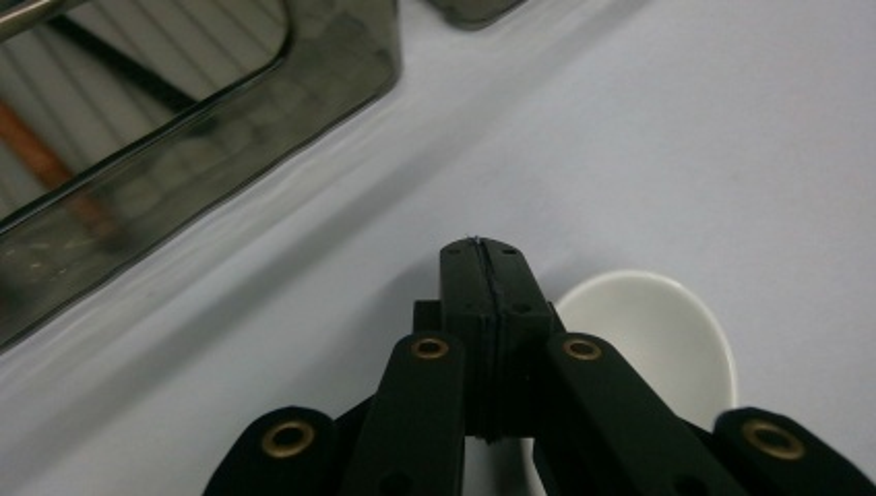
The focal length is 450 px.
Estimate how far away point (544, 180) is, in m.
0.13
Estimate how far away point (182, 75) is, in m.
0.14
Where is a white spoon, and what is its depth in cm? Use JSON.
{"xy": [664, 333], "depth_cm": 9.6}
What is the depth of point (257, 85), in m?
0.10
